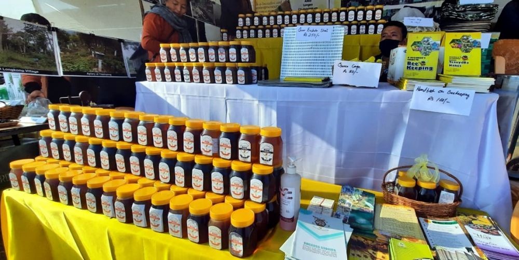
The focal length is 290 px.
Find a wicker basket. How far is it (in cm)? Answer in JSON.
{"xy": [420, 205], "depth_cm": 95.9}
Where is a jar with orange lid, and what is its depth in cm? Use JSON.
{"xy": [242, 233], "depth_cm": 79.0}
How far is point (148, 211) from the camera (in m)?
0.94
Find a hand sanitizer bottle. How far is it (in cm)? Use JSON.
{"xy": [290, 197], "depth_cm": 89.5}
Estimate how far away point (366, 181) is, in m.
1.20
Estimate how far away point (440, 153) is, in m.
1.06
